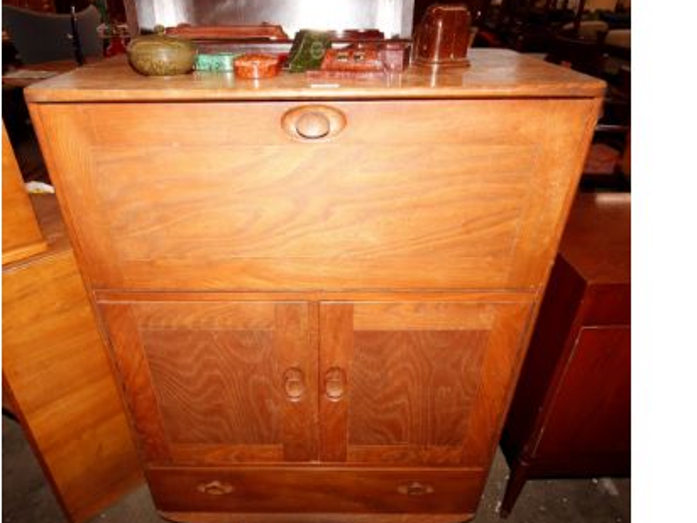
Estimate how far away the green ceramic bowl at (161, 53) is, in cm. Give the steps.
Endpoints: (126, 52), (196, 52)
Actual size ≈ 12.5 cm
Size in the image = 196 − 126 = 70 px
Focal length ≈ 440 px
Depth = focal length × actual size / size in the image = 440 × 12.5 / 70 = 78.6 cm
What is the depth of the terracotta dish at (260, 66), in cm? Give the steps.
Endpoints: (233, 66), (280, 66)
Actual size ≈ 8.4 cm
Size in the image = 280 − 233 = 47 px
Depth = focal length × actual size / size in the image = 440 × 8.4 / 47 = 78.6 cm
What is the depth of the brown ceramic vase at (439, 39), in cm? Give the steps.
Endpoints: (442, 3), (442, 66)
Actual size ≈ 12.4 cm
Size in the image = 66 − 3 = 63 px
Depth = focal length × actual size / size in the image = 440 × 12.4 / 63 = 86.6 cm
